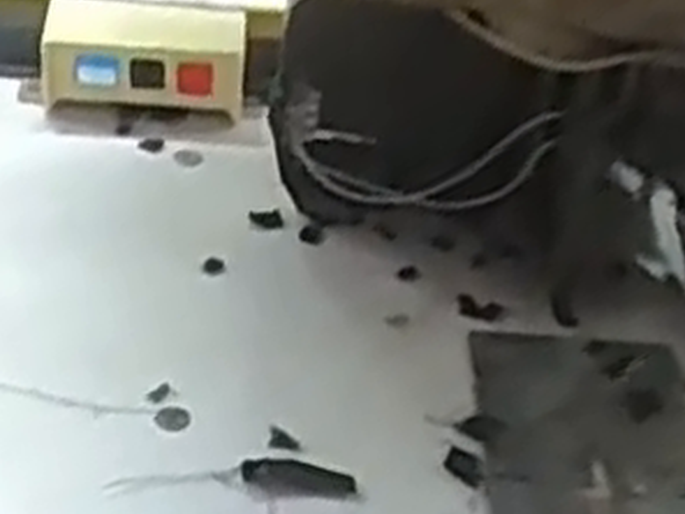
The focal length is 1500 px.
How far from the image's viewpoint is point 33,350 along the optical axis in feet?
2.13

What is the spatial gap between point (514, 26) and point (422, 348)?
21.4cm

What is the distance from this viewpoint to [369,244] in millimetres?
745

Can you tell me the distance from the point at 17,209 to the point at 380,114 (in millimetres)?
219

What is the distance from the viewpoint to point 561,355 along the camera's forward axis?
0.67 m

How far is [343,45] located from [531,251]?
0.592 feet

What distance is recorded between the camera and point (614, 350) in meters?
0.68

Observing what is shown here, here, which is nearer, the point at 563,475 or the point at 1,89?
the point at 563,475

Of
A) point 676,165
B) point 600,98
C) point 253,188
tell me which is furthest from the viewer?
point 253,188

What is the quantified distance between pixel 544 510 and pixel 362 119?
1.000 feet

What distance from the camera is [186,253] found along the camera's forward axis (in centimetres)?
71.1

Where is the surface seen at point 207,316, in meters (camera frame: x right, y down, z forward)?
(-0.061, 0.027, 0.676)

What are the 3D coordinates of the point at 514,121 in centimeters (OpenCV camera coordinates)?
(8.5, -6.7, 75.6)

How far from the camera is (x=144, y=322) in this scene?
668 millimetres

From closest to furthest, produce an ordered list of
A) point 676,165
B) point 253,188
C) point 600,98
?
point 676,165 < point 600,98 < point 253,188

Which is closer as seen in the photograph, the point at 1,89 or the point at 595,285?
the point at 595,285

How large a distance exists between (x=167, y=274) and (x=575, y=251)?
7.49 inches

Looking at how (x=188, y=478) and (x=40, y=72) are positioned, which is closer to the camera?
(x=188, y=478)

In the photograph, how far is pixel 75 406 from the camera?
623 mm

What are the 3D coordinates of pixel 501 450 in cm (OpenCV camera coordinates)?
(6.6, 8.1, 63.1)

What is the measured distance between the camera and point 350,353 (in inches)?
26.73

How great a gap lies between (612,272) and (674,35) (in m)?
0.20

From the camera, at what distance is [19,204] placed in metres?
0.72
